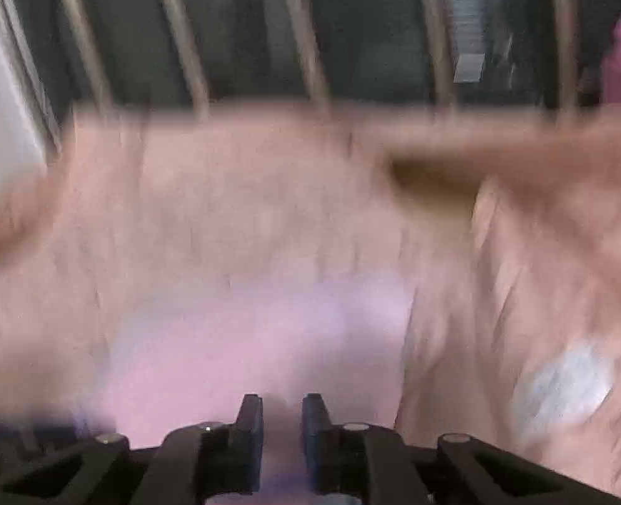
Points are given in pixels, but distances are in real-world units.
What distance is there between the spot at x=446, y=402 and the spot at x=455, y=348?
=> Approximately 33 mm
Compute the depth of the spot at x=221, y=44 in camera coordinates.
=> Approximately 502 mm
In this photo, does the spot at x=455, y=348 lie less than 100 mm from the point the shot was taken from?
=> No
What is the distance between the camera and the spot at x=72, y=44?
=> Approximately 583 mm
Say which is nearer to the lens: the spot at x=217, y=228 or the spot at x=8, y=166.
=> The spot at x=217, y=228
